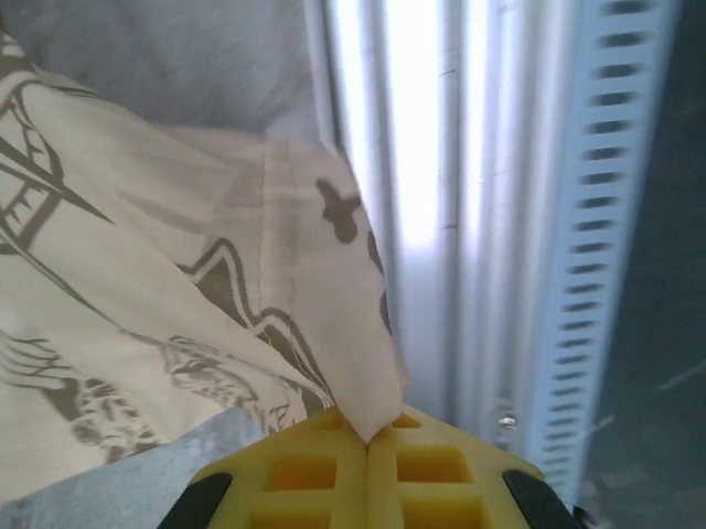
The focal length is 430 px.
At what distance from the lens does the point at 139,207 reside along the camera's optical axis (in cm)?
15.4

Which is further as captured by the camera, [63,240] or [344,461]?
[63,240]

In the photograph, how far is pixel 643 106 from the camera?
17.5 cm

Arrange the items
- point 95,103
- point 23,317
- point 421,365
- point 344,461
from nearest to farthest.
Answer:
1. point 344,461
2. point 95,103
3. point 23,317
4. point 421,365

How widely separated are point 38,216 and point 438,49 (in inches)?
6.12

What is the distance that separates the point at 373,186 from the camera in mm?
174

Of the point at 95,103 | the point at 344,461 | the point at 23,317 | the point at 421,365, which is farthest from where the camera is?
the point at 421,365

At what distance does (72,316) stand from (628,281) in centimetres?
25.0

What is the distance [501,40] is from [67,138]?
0.508ft

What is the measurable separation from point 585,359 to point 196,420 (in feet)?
0.652

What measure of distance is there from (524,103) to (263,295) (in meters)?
0.126

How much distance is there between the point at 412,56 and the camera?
6.20 inches

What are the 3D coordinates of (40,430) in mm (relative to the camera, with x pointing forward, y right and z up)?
(192, -143, -74)

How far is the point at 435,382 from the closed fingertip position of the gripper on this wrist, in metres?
0.138

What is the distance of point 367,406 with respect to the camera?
0.270 ft

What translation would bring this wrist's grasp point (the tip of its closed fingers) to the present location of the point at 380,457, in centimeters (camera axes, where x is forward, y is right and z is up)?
(-2.6, 0.2, 0.5)

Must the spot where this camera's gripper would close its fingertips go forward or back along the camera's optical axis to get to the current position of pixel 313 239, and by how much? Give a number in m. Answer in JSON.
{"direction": "forward", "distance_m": 0.071}

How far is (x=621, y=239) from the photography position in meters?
0.201

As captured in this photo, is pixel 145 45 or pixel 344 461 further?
pixel 145 45

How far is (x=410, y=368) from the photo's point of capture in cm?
21.6

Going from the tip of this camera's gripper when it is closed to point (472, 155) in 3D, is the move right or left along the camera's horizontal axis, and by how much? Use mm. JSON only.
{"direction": "right", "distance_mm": 45}

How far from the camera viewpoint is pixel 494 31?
15.6cm

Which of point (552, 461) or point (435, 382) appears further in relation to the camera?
point (552, 461)

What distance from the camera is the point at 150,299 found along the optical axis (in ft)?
0.522

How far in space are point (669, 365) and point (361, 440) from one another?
24.1 cm

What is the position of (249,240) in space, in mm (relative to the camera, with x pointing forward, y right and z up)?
(166, -42, 9)

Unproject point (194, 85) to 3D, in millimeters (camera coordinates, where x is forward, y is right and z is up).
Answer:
(153, -58, 64)
